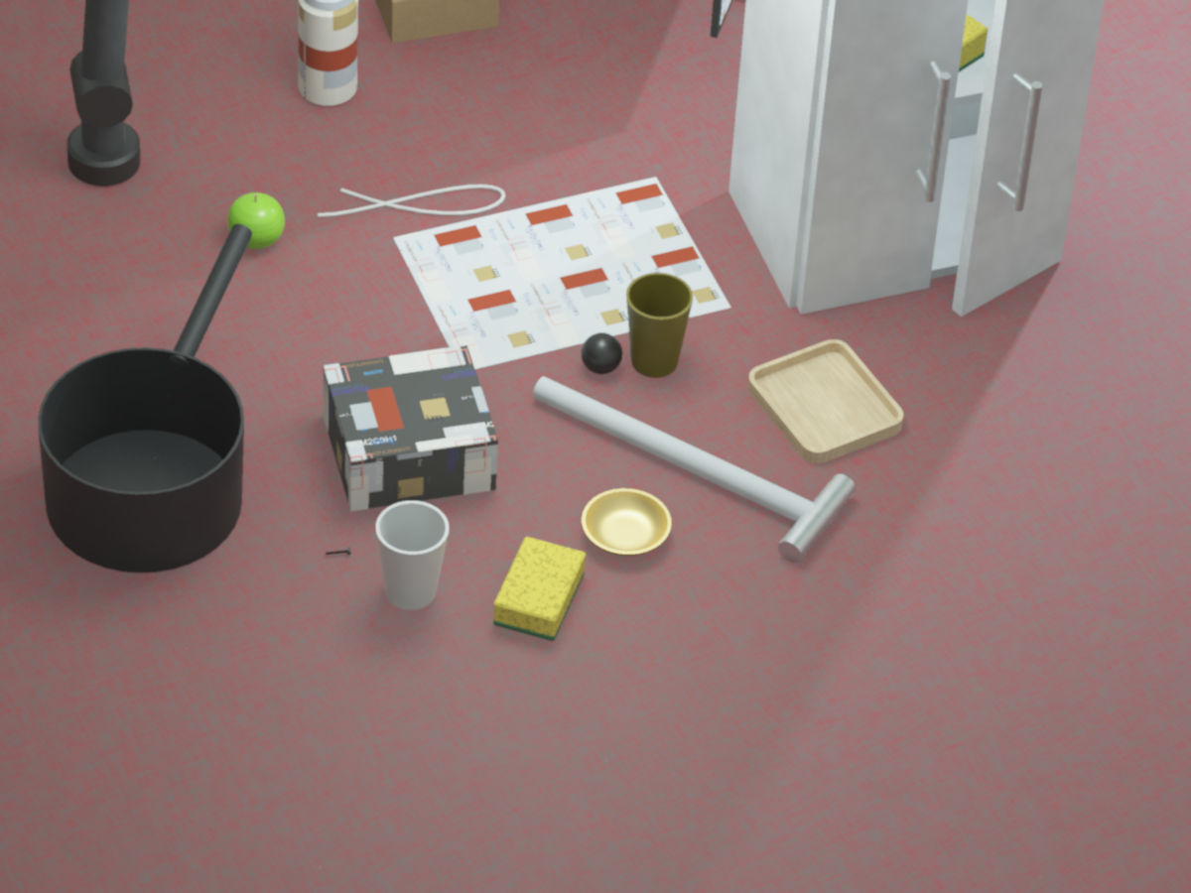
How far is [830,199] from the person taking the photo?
4.73 meters

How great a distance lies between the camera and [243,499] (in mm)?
4619

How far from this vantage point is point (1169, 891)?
14.194 feet

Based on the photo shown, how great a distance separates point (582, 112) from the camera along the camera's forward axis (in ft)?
16.54

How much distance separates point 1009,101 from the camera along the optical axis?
465.1 cm

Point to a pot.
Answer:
[147,446]

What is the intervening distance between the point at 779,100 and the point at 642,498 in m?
0.44

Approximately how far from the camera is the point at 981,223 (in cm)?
475.6

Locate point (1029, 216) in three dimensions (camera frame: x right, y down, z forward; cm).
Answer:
(44.9, -23.7, 481.2)

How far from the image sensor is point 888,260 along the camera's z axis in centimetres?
482.0

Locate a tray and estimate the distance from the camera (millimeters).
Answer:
(825, 401), 4748 millimeters

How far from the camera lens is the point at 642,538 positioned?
460.2 cm

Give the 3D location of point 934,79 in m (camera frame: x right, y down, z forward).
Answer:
(0.339, -0.366, 4.653)

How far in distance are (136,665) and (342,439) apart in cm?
31.8

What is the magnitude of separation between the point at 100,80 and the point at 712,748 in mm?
1001

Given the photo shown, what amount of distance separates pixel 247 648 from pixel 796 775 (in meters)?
0.54

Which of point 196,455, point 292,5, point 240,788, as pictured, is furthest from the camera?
point 292,5

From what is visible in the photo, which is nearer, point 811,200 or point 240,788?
point 240,788

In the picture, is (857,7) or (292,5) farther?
(292,5)
